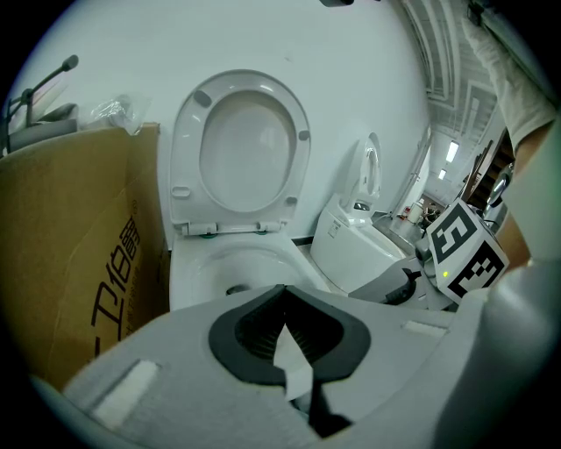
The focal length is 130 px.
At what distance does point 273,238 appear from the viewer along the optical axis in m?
0.440

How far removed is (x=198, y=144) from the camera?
221mm

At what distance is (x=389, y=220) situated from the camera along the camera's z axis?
2.103 metres

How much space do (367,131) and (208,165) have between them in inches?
42.02

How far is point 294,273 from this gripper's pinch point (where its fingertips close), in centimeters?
30.6

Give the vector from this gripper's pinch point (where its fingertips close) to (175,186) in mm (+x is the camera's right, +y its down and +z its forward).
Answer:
(-232, -129, 122)

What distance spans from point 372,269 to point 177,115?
1.025m

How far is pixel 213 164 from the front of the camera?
0.270m

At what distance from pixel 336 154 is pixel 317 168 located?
163mm

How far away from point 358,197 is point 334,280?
588 millimetres

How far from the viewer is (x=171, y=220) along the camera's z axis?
0.818 ft

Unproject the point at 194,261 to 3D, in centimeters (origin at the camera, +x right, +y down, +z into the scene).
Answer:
(-20.4, 9.4, 27.0)

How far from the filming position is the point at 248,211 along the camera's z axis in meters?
0.352

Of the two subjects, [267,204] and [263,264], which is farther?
[263,264]

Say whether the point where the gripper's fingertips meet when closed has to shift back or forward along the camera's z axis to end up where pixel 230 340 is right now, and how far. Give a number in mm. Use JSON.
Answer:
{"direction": "back", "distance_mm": 67}

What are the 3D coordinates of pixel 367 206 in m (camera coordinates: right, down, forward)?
(0.639, -0.112, 0.872)

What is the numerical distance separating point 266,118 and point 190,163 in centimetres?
20.7

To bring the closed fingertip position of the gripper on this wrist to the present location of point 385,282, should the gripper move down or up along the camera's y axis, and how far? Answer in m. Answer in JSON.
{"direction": "down", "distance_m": 0.036}

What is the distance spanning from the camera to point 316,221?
1010mm

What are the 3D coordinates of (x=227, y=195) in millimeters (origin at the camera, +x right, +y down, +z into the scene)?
(-138, -66, 322)

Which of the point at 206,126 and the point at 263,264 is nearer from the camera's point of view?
the point at 206,126

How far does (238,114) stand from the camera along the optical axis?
24.4 cm

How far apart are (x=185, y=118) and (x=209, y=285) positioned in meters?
0.411

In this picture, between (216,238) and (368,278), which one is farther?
(368,278)

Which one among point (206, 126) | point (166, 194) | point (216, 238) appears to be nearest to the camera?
point (206, 126)

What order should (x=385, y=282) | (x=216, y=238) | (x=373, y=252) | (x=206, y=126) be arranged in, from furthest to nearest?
1. (x=373, y=252)
2. (x=216, y=238)
3. (x=206, y=126)
4. (x=385, y=282)

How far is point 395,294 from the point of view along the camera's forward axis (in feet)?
0.413
